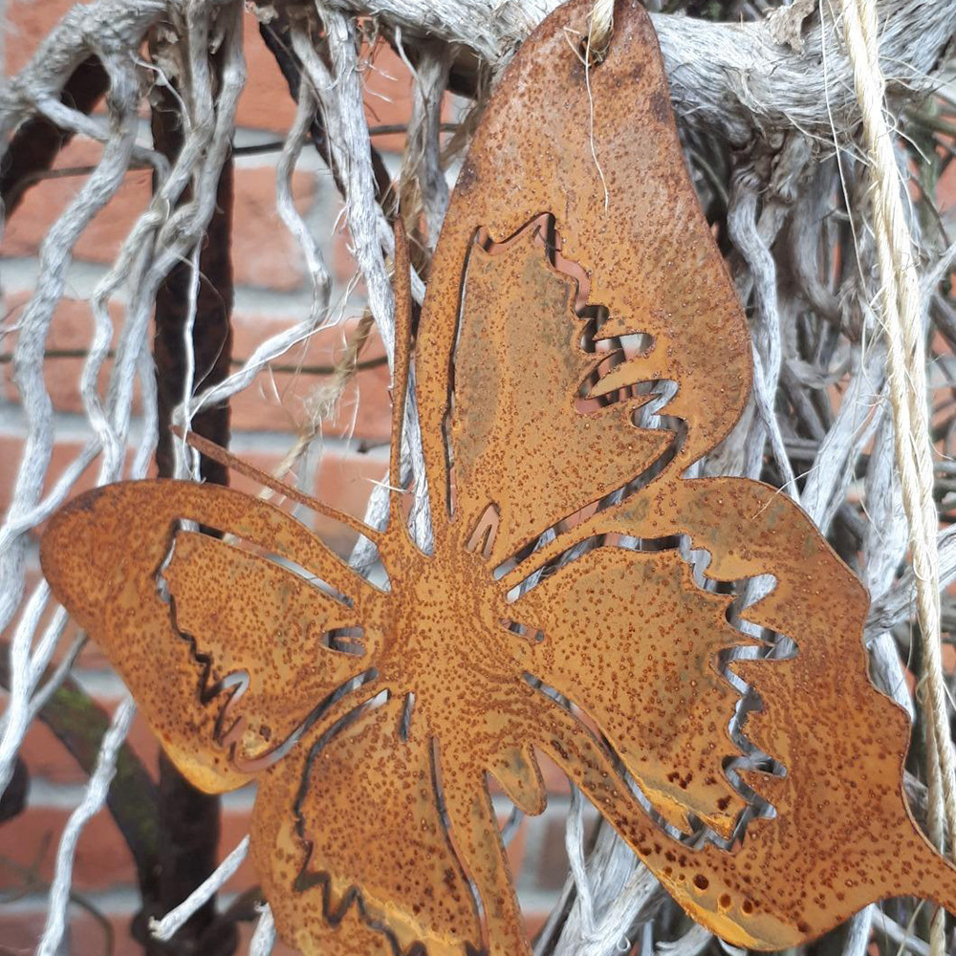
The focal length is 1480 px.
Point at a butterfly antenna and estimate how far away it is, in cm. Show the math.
Position in the image: (400, 354)
Edge pixels: (396, 493), (400, 218)
Apparent size = √((400 − 396)² + (493 − 218)²) = 275 px
Physical size ≈ 4.5 cm
Depth = focal length × physical size / apparent size = 1480 × 4.5 / 275 = 24.2 cm
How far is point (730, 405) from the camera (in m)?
0.21
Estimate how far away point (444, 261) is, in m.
0.23
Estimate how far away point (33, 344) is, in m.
0.28
